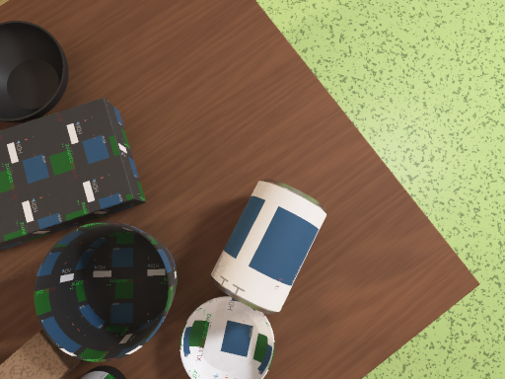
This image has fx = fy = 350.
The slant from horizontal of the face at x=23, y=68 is 1°.
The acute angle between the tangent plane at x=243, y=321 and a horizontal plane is 0°.
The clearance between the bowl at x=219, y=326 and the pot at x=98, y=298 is 2 cm.
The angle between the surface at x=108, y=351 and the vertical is 5°.
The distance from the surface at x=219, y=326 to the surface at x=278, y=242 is 12 cm.
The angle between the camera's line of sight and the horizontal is 83°.
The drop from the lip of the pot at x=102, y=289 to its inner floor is 7 cm.
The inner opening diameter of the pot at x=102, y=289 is 11 cm.
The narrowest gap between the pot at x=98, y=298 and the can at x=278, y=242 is 3 cm.
